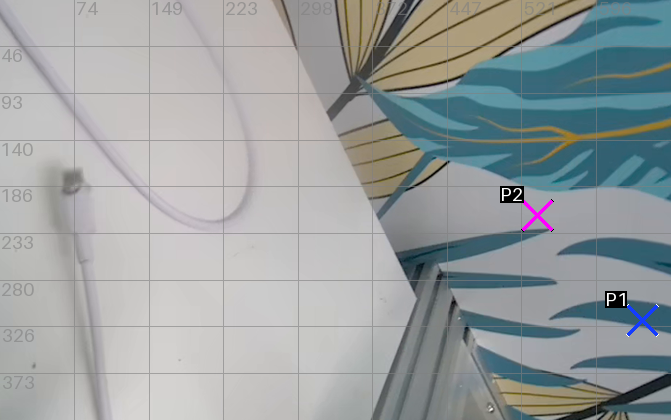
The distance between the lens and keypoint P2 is 44.2 centimetres.
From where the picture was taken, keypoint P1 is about 45.6 centimetres away.
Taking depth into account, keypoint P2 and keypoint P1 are 11.9 centimetres apart.
